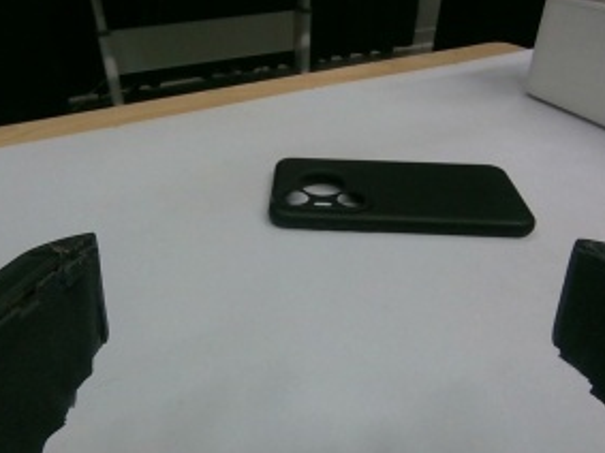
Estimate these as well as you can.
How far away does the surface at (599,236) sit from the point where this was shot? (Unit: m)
The scene depth at the surface at (599,236) is 0.293 m.
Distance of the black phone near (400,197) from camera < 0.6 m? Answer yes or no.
yes
